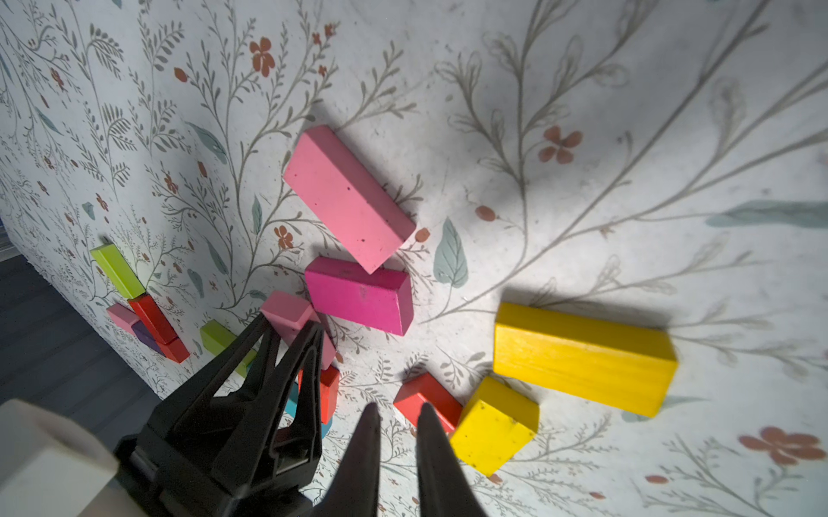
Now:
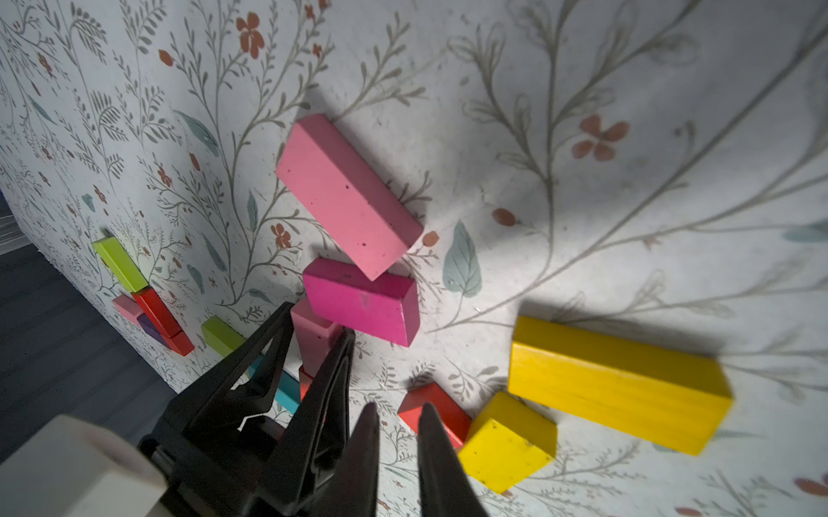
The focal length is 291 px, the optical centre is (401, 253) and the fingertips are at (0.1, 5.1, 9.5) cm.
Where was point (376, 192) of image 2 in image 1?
[374, 192]
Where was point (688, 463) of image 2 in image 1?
[652, 430]
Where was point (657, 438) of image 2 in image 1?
[621, 404]
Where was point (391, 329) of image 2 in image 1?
[387, 320]
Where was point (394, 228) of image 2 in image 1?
[390, 224]
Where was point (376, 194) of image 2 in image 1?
[374, 195]
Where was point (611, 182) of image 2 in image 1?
[571, 181]
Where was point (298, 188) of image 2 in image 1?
[303, 190]
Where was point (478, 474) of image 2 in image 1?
[469, 457]
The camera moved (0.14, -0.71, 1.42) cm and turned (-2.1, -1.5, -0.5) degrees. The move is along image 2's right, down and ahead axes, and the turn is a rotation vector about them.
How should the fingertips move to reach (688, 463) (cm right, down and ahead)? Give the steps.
Match in image 1: (652, 430)
Lens distortion: small
With the camera's turn undone = (652, 430) rotated by (2.1, 1.5, 0.5) degrees = (658, 422)
Shift in y = 422 - 463 = -41 px
Pixels from centre = 422 - 253 = 169 px
Depth = (focal length × move down - pixels from centre × move ahead) / shift = (291 × (-0.71) - 169 × 1.42) / (-41) = (-206.61 - 239.98) / (-41) = -446.59 / (-41) = 10.9 cm
Right of the camera ≈ 10.8 cm
Down from the camera ≈ 7.4 cm
Offset = (right, down, depth) - fingertips = (10.8, 7.4, 10.9) - (0.1, 5.1, 9.5) = (10.7, 2.3, 1.4) cm
Would closing now pinch that exact spot? no
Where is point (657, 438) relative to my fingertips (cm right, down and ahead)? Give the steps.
Match in image 1: (621, 404)
Lens distortion: small
With the camera's turn undone = (621, 404) rotated by (2.1, 1.5, 0.5) degrees = (628, 396)
Shift in y = 396 - 438 = -42 px
Pixels from centre = 396 - 253 = 143 px
Depth = (focal length × move down - pixels from centre × move ahead) / shift = (291 × (-0.71) - 143 × 1.42) / (-42) = (-206.61 - 203.06) / (-42) = -409.67 / (-42) = 9.8 cm
Right of the camera ≈ 8.7 cm
Down from the camera ≈ 5.8 cm
Offset = (right, down, depth) - fingertips = (8.7, 5.8, 9.8) - (0.1, 5.1, 9.5) = (8.6, 0.7, 0.3) cm
Would closing now pinch that exact spot? no
